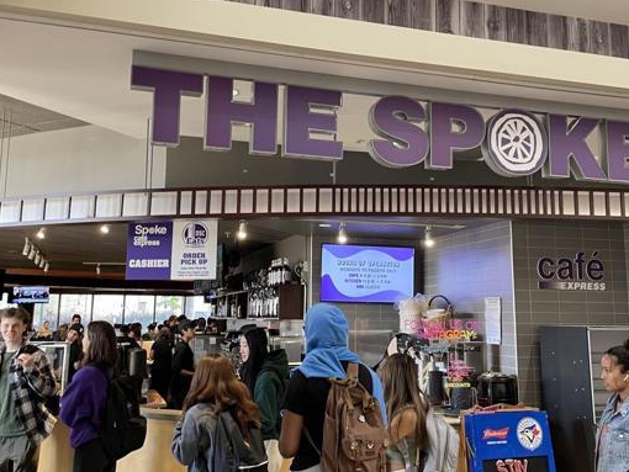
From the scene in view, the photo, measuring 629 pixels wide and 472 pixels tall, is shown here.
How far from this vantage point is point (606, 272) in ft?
23.6

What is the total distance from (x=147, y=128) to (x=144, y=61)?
244cm

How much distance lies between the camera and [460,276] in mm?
7932

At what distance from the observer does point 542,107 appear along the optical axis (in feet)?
13.7

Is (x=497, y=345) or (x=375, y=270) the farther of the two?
(x=375, y=270)

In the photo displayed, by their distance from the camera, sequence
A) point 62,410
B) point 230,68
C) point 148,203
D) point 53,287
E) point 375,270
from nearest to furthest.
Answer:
point 230,68
point 62,410
point 148,203
point 375,270
point 53,287

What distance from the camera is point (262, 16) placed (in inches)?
134

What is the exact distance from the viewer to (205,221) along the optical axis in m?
6.48

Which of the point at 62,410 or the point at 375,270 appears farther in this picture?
the point at 375,270

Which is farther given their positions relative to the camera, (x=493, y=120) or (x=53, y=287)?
(x=53, y=287)

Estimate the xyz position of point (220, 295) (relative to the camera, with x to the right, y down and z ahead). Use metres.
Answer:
(-1.74, 1.09, 12.78)

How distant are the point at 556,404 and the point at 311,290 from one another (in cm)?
300

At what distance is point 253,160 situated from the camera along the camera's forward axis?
25.1 feet

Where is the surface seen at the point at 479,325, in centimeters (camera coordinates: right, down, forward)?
(179, 98, 747)

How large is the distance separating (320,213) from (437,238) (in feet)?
11.9

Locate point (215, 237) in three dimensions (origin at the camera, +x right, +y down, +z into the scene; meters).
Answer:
(-0.94, 0.01, 6.55)

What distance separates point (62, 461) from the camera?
17.2ft

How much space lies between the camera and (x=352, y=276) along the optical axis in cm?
822

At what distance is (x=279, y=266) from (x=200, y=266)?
2700 millimetres

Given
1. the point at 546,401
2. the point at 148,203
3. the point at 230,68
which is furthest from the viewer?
the point at 546,401

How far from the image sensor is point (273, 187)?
205 inches

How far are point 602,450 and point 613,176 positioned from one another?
1.65 meters

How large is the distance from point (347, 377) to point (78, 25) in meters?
2.06
